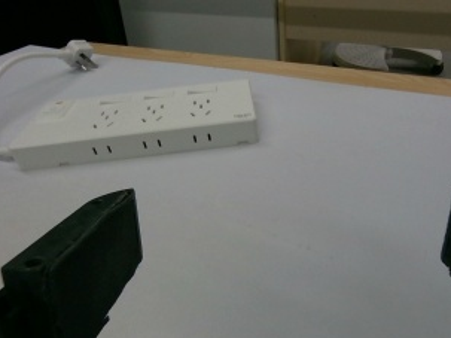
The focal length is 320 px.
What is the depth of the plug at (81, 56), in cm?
43.0
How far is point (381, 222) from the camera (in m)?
0.208
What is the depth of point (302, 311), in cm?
16.6
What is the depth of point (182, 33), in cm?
163.1
